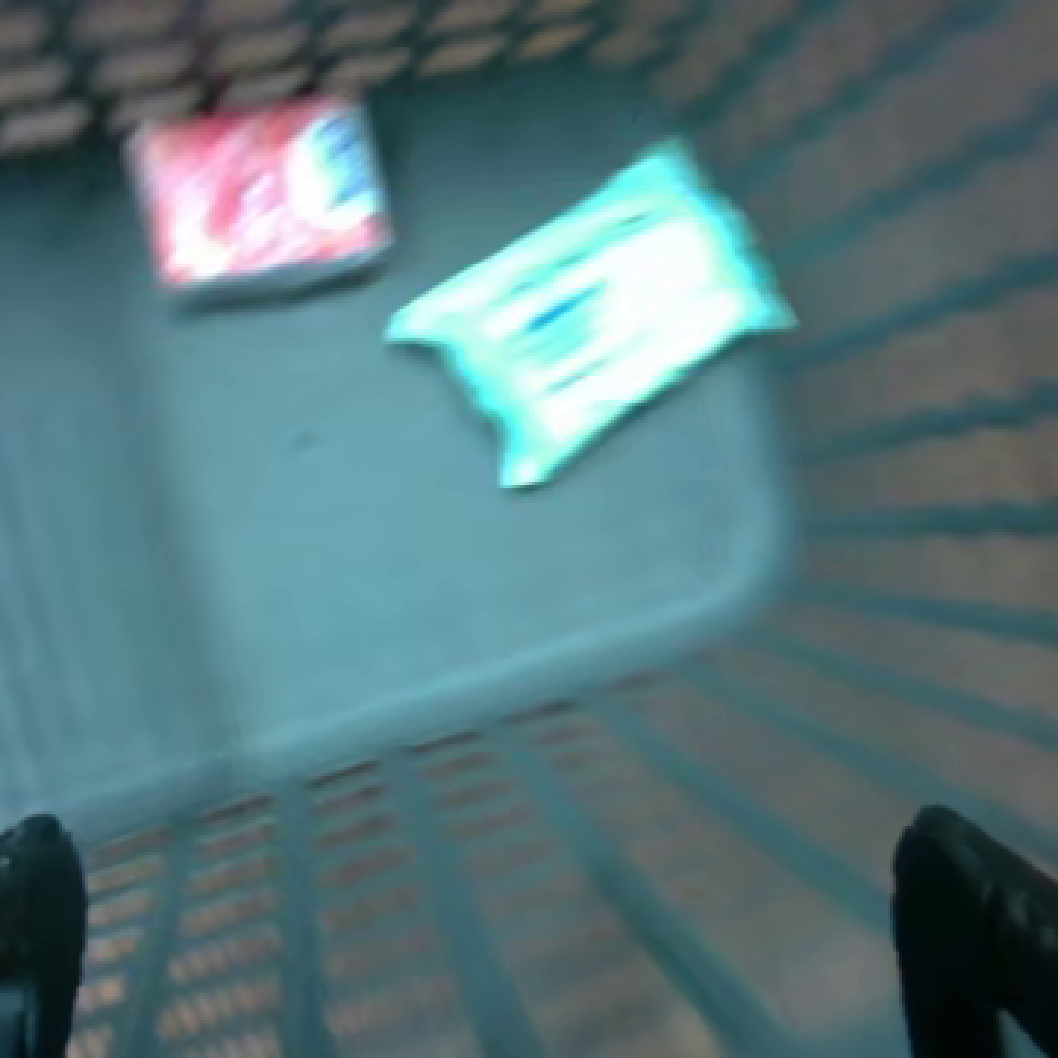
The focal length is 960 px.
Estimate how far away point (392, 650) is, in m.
0.344
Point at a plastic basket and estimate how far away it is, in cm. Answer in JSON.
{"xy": [1056, 606], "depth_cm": 25.5}
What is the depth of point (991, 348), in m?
0.267
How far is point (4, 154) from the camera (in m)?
0.308
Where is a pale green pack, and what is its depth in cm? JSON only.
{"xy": [574, 324], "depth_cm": 34.0}
